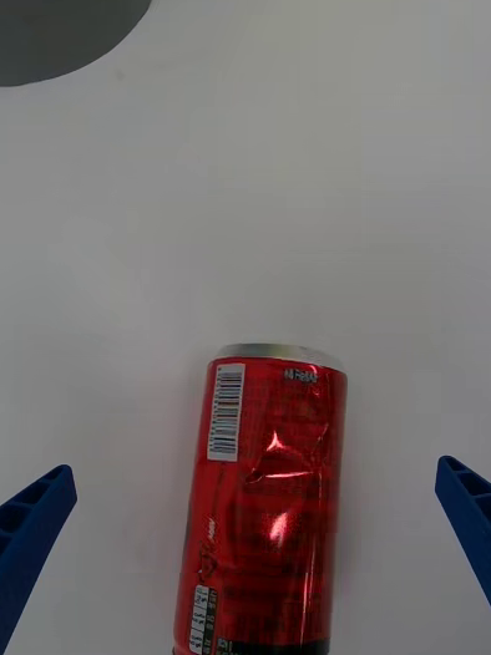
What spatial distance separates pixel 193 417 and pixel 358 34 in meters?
0.219

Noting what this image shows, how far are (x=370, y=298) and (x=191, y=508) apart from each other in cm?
12.0

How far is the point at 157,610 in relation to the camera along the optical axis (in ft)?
0.610

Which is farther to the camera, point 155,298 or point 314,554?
point 155,298

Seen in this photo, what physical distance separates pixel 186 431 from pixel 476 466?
123 mm

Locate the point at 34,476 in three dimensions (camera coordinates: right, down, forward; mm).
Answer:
(-86, 61, 200)

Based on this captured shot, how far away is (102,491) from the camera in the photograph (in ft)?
0.649

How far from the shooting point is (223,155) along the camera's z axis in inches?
9.49

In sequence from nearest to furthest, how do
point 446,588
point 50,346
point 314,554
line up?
point 314,554 → point 446,588 → point 50,346

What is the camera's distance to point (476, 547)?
10.9 centimetres

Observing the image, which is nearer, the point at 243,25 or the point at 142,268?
the point at 142,268

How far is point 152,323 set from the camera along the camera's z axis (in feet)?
0.715

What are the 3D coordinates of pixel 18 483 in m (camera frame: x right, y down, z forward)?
(-0.092, 0.064, 0.199)

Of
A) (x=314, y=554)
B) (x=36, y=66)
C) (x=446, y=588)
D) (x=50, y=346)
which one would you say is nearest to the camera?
(x=314, y=554)

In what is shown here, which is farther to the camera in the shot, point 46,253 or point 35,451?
point 46,253

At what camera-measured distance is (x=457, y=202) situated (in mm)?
235

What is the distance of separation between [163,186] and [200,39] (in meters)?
0.088

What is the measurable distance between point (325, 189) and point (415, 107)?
0.069m

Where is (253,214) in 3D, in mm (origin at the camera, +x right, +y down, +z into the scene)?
(4, -53, 233)

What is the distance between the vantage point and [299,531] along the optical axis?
151 millimetres

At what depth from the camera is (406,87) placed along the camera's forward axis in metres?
0.253

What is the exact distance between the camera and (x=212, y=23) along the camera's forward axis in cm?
26.1

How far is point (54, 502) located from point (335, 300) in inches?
5.62
